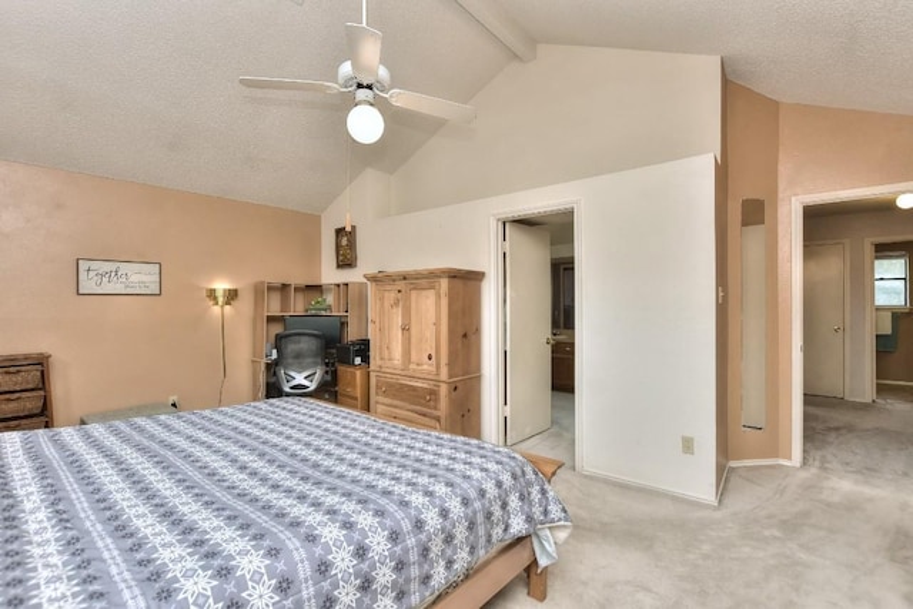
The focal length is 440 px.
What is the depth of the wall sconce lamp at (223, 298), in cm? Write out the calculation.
Edge pixels: (205, 295), (238, 296)
Physical size: about 33.8 cm
Size in the image = sqrt((238 - 205)^2 + (296 - 295)^2) = 33 px
Depth = focal length * physical size / size in the image = 440 * 33.8 / 33 = 450.7 cm
